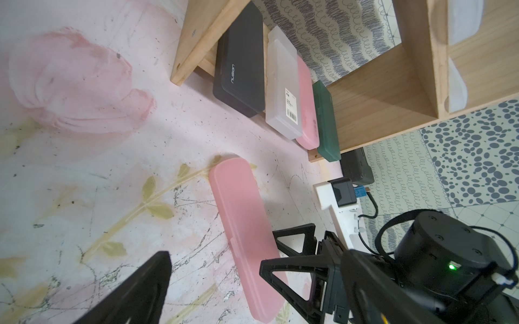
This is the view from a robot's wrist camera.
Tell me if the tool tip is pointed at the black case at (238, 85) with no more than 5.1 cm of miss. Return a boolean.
False
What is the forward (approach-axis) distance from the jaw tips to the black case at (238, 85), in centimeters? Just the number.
16.9
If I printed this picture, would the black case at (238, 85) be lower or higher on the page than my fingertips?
Higher
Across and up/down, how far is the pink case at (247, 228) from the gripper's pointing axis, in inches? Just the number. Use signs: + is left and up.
(+0.5, -4.6)
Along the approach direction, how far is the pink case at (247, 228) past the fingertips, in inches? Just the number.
5.1
